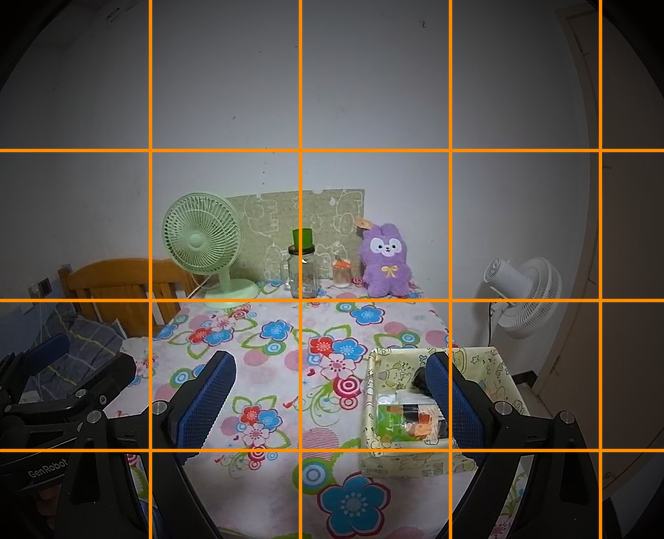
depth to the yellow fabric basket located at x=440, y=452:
19.6 centimetres
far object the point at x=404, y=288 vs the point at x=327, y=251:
the point at x=327, y=251
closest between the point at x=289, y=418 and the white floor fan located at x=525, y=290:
the point at x=289, y=418
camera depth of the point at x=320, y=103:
61.5 centimetres
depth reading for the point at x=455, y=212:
74.8 centimetres
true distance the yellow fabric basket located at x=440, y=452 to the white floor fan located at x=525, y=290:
69.3 centimetres
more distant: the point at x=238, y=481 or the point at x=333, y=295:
the point at x=333, y=295
